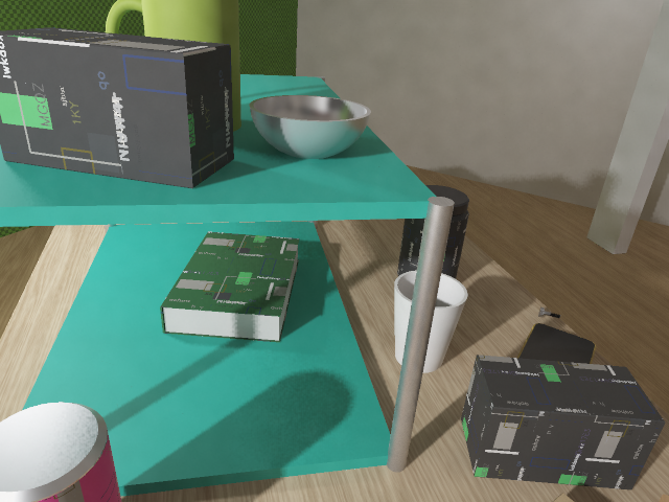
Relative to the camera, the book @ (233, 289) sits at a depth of 55.0 cm.
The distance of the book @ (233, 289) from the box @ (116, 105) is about 29.2 cm.
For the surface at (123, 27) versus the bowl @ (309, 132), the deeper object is the surface at (123, 27).
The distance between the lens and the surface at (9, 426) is 27.1 cm.
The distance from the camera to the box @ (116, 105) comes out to 28.6 cm.
